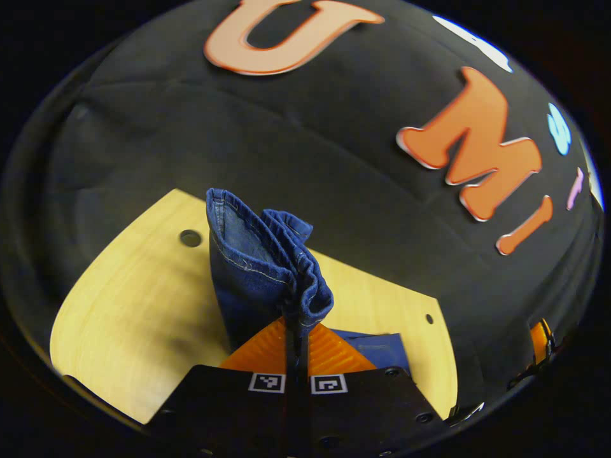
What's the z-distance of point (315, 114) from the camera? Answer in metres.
around 0.276 m
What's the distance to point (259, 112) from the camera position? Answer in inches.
around 11.2 in
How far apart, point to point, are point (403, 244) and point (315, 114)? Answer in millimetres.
around 376 mm
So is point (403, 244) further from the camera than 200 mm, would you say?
yes
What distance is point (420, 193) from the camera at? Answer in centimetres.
around 34.0 cm
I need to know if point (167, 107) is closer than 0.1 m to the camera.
no
